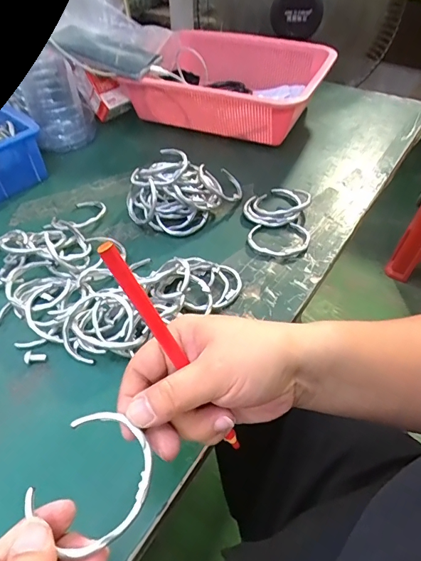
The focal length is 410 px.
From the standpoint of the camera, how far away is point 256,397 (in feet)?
0.731

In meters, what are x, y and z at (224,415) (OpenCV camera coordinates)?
(0.008, 0.078, 0.233)

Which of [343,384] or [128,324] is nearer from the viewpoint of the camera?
[343,384]

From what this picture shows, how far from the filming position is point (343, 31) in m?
0.803

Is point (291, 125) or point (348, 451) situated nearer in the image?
point (348, 451)

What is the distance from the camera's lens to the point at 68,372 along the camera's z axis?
0.348 meters

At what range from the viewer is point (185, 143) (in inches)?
23.36

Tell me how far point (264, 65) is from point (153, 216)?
37.8 cm

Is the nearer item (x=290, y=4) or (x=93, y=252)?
(x=93, y=252)

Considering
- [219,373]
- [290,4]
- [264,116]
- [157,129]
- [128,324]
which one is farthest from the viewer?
[290,4]

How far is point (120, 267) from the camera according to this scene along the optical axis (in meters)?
0.203

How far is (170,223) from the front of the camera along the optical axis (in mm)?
480

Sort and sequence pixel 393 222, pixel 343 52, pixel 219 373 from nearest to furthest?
pixel 219 373
pixel 343 52
pixel 393 222

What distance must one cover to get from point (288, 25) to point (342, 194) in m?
0.415

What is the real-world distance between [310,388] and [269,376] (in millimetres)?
40

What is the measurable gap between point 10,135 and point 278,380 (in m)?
0.466

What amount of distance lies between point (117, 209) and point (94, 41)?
272 millimetres

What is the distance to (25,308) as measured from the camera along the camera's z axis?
368mm

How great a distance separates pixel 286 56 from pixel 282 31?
0.486 ft

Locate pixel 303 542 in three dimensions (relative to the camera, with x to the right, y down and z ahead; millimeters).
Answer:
(69, 196, 302)

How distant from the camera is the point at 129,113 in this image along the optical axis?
63.9 centimetres

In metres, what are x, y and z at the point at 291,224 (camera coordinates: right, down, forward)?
(0.093, -0.064, 0.463)

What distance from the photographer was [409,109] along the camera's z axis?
2.099 ft
